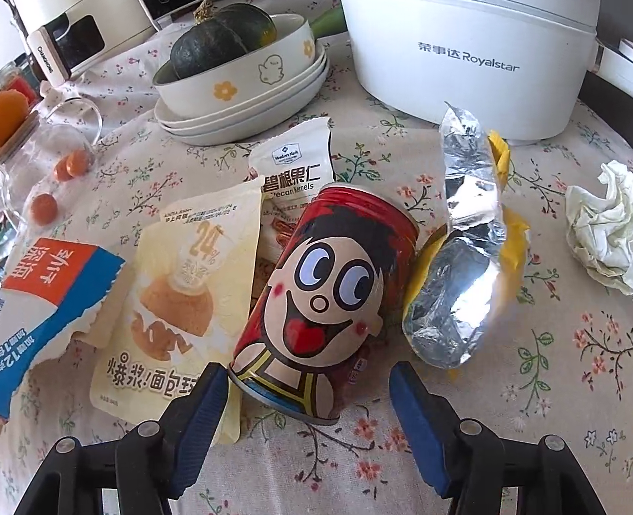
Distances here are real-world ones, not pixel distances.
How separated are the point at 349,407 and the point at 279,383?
0.166 ft

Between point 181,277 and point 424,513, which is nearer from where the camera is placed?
point 424,513

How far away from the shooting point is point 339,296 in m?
0.103

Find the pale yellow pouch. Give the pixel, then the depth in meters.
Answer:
[188,287], 0.163 meters

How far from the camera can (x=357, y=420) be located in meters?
0.124

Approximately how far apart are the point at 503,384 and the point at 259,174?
0.177 m

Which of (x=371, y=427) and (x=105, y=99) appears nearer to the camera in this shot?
(x=371, y=427)

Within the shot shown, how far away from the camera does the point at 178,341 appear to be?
5.69 inches

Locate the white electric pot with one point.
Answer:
(467, 31)

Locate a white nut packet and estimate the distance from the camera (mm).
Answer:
(292, 172), 173 mm

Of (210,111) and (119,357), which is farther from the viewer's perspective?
(210,111)

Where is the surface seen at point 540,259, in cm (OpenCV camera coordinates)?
(13.2, -0.2, 14.7)

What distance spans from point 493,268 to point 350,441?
0.095m

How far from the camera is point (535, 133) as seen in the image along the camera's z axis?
179mm

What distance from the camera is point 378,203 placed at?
0.385 ft

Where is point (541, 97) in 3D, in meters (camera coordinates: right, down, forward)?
(0.156, -0.116, 0.150)

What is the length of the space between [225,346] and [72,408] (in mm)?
145

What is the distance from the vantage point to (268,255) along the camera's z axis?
0.551 feet

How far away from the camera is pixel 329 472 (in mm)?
114

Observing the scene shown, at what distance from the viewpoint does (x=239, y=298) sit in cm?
15.3
